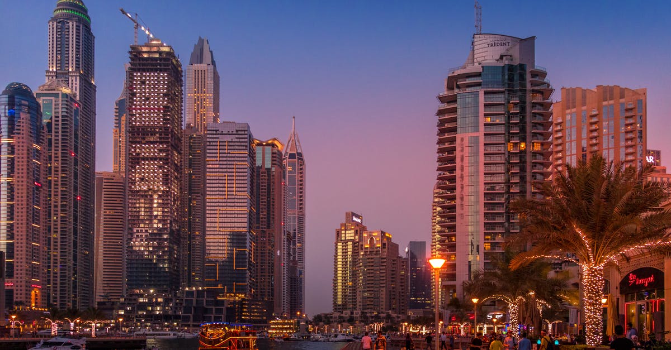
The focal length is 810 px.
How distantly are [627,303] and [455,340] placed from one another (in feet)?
127

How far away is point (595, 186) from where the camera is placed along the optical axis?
101 ft

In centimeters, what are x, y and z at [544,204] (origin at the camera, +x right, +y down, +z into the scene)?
(840, 117, 3250)

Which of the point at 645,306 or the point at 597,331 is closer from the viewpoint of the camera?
the point at 597,331

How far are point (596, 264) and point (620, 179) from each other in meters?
3.59

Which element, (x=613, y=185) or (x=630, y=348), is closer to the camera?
(x=630, y=348)

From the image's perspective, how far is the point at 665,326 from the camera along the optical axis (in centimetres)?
3484

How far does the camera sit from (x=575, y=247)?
3275 centimetres

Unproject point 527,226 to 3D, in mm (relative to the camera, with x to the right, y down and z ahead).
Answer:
(7795, 2088, 32781)

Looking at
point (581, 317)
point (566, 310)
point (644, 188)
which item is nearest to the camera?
point (644, 188)

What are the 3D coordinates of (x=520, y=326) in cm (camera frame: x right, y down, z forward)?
(1350, 1108, 5884)

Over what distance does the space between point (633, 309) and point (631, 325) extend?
6145 mm

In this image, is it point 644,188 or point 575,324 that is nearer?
point 644,188

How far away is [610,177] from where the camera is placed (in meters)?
31.8

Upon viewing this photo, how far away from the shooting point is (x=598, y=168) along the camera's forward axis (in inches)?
1216

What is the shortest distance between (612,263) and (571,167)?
4768mm

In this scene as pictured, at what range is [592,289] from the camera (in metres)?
32.4

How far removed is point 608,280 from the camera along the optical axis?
4650 cm

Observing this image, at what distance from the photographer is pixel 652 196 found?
30.7 meters

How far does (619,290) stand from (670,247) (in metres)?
12.6

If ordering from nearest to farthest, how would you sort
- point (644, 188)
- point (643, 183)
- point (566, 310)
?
point (644, 188) → point (643, 183) → point (566, 310)

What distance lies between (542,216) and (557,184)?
1810mm

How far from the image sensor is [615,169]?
3250 cm
